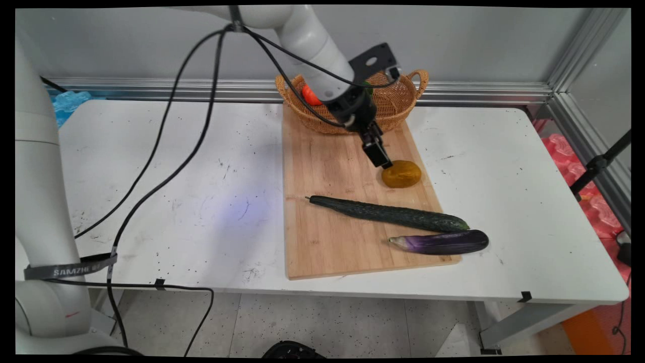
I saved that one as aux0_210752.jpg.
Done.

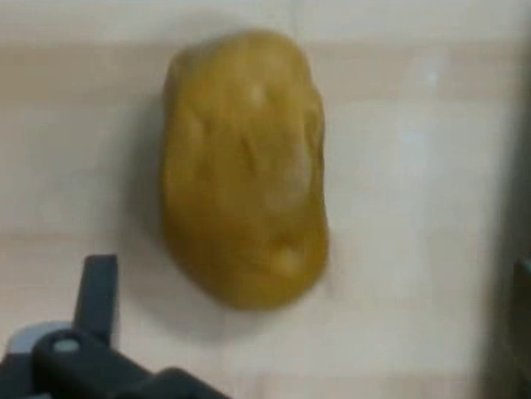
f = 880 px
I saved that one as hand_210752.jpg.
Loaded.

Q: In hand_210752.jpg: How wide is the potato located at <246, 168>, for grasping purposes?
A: 2.0 inches
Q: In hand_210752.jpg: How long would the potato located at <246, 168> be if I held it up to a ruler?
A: 3.6 inches
